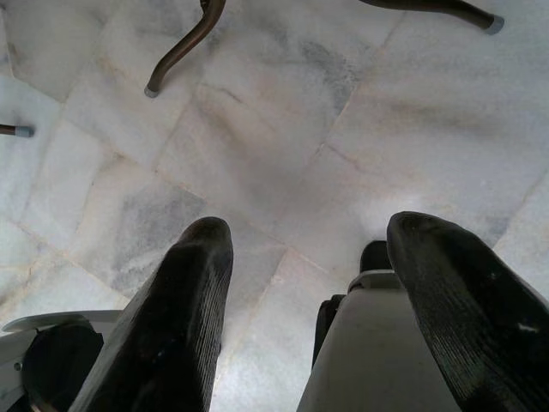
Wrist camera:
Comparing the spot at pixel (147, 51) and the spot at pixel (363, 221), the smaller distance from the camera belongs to the spot at pixel (363, 221).
